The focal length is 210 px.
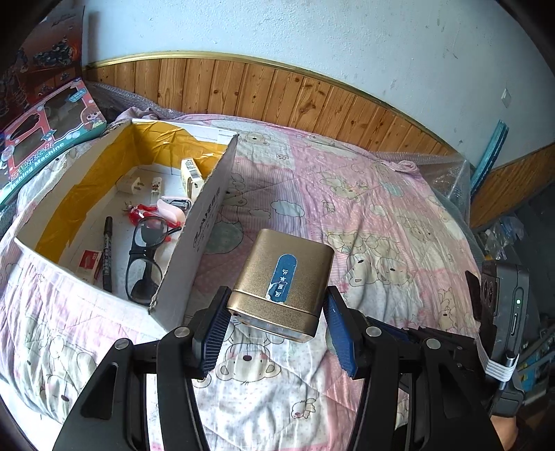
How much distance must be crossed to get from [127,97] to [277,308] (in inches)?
30.84

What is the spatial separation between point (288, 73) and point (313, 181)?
36.5 cm

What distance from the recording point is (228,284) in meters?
0.284

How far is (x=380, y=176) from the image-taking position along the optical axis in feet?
2.169

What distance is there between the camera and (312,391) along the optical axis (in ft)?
0.699

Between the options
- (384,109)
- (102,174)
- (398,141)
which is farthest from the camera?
(398,141)

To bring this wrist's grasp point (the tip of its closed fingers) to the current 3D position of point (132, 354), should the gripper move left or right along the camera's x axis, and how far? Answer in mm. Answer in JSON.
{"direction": "left", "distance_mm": 54}

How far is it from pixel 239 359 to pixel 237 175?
1.179 feet

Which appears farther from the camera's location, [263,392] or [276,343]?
[276,343]

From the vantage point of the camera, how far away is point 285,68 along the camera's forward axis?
49.9 centimetres

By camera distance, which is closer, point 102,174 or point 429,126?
point 102,174

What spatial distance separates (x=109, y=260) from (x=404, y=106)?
0.951 m

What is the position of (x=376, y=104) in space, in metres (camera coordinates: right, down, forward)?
(0.347, -0.457, 0.587)

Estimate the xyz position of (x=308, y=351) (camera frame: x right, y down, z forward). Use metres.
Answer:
(0.041, 0.151, 0.247)

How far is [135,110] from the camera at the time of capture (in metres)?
0.476

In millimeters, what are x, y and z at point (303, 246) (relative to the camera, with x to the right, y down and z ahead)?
(15, 6, 118)

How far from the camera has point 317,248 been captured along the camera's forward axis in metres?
0.118

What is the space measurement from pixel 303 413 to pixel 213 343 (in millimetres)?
216

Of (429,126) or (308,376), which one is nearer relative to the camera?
(308,376)

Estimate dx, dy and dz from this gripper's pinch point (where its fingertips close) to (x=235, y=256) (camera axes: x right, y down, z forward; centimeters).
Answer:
(-6.3, -0.2, 18.6)

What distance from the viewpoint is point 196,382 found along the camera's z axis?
7.37 inches

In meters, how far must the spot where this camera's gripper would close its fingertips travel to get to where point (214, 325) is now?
0.056

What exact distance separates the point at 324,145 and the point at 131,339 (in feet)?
2.440

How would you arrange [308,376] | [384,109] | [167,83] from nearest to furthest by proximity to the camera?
1. [308,376]
2. [167,83]
3. [384,109]

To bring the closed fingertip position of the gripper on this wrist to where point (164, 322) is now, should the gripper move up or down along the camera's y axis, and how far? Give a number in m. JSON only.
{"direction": "down", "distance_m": 0.041}

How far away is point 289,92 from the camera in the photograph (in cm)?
56.3

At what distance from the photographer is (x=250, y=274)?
0.108 metres
